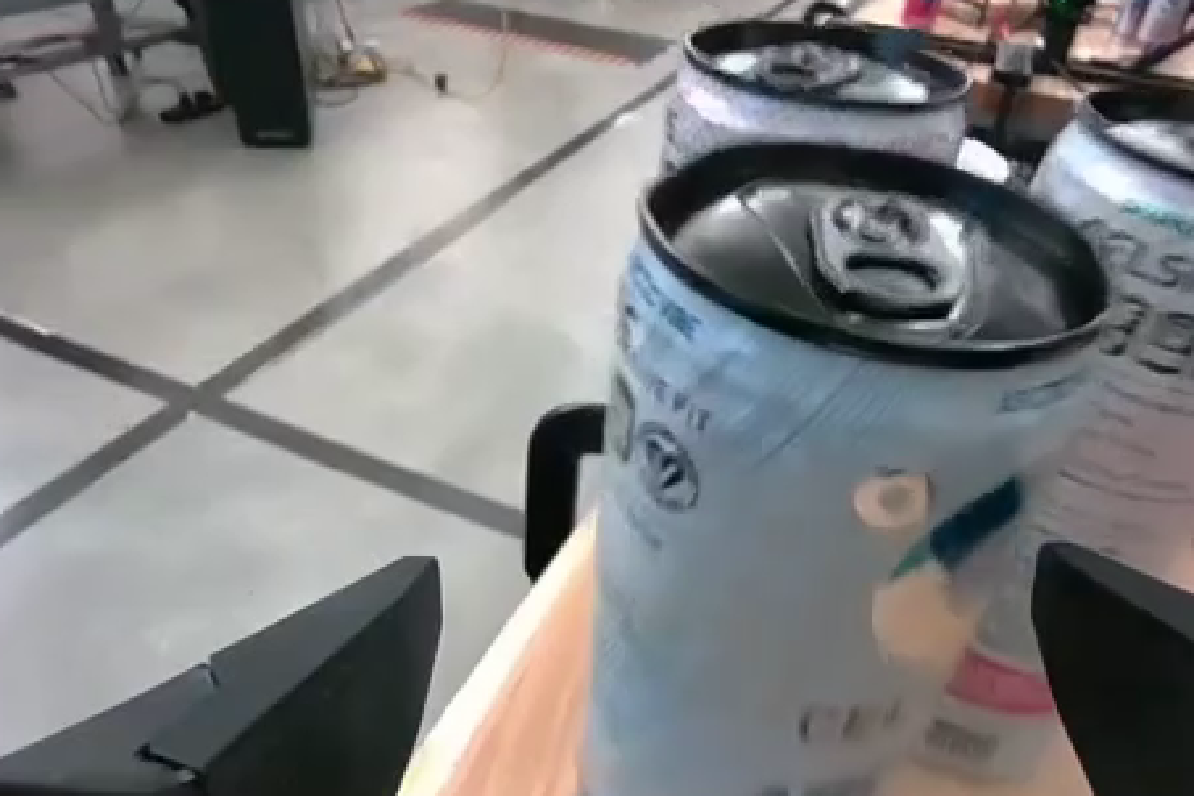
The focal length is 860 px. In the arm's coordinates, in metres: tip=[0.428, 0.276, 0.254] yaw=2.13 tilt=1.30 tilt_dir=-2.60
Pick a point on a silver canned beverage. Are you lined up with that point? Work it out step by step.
Silver canned beverage: at (865, 299)
Where the gripper would land, going straight down: (719, 595)
Gap right in the image ≈ 0.008 m
Gap up in the image ≈ -0.005 m, after correcting for the viewing angle (in raw pixels, the point is above the landing spot)
Image right, in the arm's axes = (cos(yaw), sin(yaw)) = (cos(2.13), sin(2.13)) = (-0.531, 0.848)
Image up, in the arm's axes = (-sin(yaw), cos(yaw)) = (-0.848, -0.531)
Move = gap right * image right + gap up * image up = 0.008 * (-0.531, 0.848) + (-0.005) * (-0.848, -0.531) = (0.000, 0.009) m
New position = tip + move = (0.428, 0.276) + (0.000, 0.009) = (0.428, 0.285) m
Distance to move = sqrt(0.000^2 + 0.009^2) = 0.009 m
Lined up (within 0.02 m)? 0.009 < 0.02, so yes
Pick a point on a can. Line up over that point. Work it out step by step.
Can: at (836, 83)
Where the gripper would land, going straight down: (719, 595)
Gap right in the image ≈ 0.021 m
Gap up in the image ≈ 0.077 m
Image right, in the arm's axes = (cos(yaw), sin(yaw)) = (cos(2.13), sin(2.13)) = (-0.531, 0.848)
Image up, in the arm's axes = (-sin(yaw), cos(yaw)) = (-0.848, -0.531)
Move = gap right * image right + gap up * image up = 0.021 * (-0.531, 0.848) + 0.077 * (-0.848, -0.531) = (-0.076, -0.023) m
New position = tip + move = (0.428, 0.276) + (-0.076, -0.023) = (0.352, 0.253) m
Distance to move = sqrt((-0.076)^2 + (-0.023)^2) = 0.079 m
Lined up before the move (within 0.02 m)? 0.079 >= 0.02, so no
